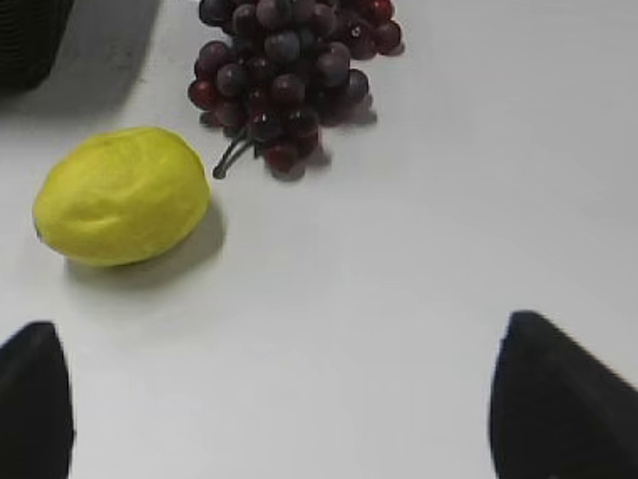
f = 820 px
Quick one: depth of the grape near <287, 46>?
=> roughly 414 millimeters
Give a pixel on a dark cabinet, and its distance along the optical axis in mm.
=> not in frame
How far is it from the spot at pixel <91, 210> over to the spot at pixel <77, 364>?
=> roughly 70 millimeters
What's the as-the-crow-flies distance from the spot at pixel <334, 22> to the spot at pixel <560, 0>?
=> roughly 179 millimeters
